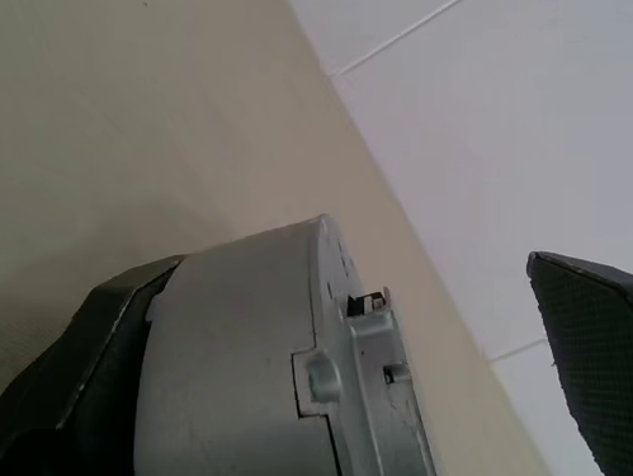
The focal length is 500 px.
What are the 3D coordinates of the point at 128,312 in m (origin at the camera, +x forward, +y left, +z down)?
(0.074, 0.028, 0.011)

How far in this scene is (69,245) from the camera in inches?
4.09

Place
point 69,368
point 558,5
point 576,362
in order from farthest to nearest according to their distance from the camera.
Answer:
point 558,5 → point 576,362 → point 69,368

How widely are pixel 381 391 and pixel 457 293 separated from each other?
44.2 cm

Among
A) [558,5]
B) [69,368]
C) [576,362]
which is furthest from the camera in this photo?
[558,5]

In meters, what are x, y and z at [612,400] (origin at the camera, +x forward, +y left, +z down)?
(0.077, -0.046, 0.025)

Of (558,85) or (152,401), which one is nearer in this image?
(152,401)

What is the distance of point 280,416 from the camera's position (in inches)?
2.51

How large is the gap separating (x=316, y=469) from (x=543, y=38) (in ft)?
1.55

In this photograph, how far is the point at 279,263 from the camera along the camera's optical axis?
8.3 cm

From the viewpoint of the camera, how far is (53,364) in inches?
2.52

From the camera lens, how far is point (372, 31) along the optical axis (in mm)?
469

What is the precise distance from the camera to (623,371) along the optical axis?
73mm

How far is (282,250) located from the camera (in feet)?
0.28

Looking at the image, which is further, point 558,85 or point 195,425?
point 558,85

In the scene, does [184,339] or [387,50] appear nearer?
[184,339]

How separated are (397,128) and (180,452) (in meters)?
0.45

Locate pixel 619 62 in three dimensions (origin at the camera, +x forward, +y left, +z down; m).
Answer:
(0.424, -0.265, -0.153)

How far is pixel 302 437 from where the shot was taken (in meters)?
0.06

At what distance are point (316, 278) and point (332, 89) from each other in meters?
0.44

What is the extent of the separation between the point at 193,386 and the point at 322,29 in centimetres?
46.8

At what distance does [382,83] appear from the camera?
0.48 metres
